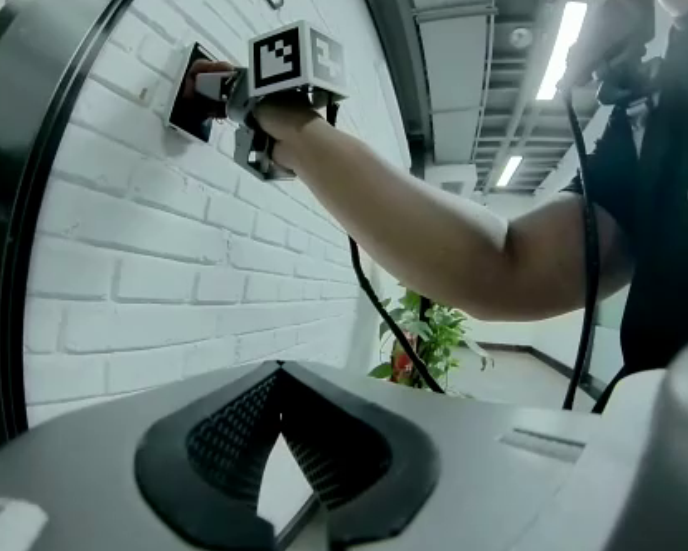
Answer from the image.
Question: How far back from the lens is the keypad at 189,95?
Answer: 0.244 m

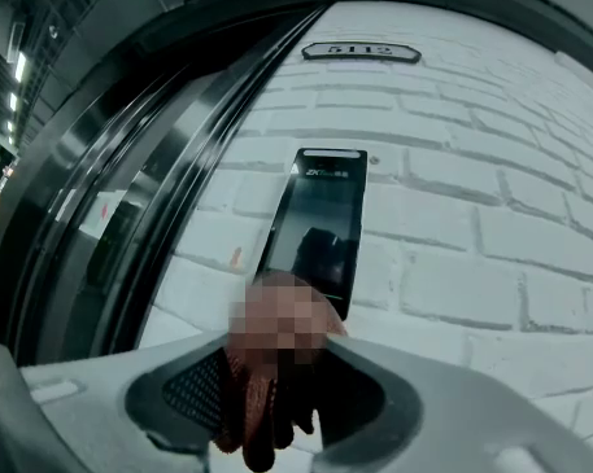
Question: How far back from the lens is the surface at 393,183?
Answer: 0.191 m

